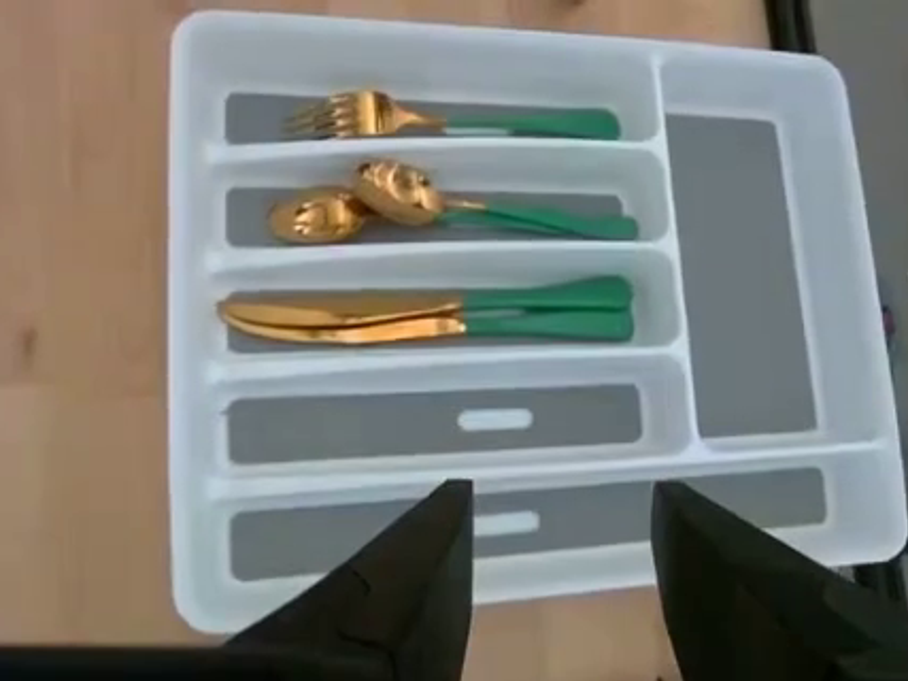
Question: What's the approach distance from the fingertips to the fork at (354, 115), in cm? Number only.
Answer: 30.9

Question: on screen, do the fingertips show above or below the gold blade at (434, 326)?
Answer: below

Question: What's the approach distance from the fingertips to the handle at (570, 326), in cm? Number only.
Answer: 28.9

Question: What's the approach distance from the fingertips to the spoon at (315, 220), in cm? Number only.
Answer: 29.1

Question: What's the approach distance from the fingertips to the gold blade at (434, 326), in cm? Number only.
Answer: 27.7

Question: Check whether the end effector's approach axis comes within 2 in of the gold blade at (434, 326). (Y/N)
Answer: N

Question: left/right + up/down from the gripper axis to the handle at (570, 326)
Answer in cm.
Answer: right 2.9, down 5.1

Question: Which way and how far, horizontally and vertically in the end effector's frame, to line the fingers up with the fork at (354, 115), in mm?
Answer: left 92, up 63

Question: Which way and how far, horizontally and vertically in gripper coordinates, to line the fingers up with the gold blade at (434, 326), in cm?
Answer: left 4.8, down 4.8

